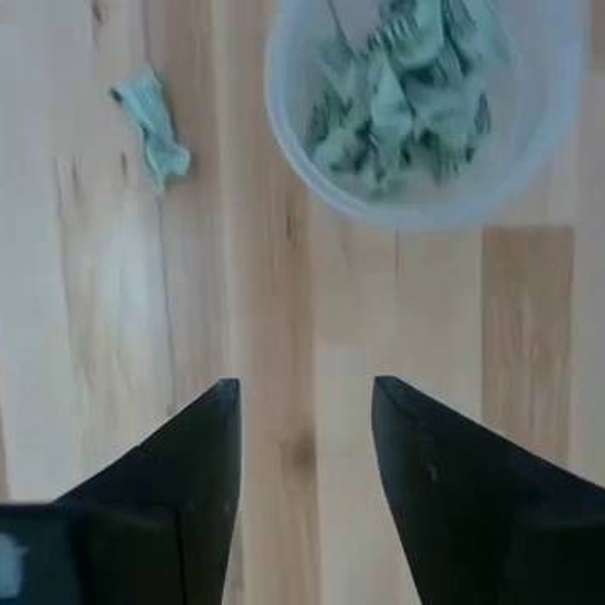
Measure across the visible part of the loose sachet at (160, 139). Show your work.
Real size ≈ 5.8 cm
Edge pixels: (130, 76), (178, 176)
Size in the image = √((178 − 130)² + (176 − 76)²) = 111 px
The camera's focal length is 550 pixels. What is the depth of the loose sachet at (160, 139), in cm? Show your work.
Distance = focal length × real size ÷ size in the image = 550 × 5.8 ÷ 111 = 28.7 cm
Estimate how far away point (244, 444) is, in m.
0.30
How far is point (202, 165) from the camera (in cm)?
27.9
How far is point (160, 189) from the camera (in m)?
0.27
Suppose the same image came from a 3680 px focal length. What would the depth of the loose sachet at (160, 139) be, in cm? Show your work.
Distance = focal length × real size ÷ size in the image = 3680 × 5.8 ÷ 111 = 192.3 cm
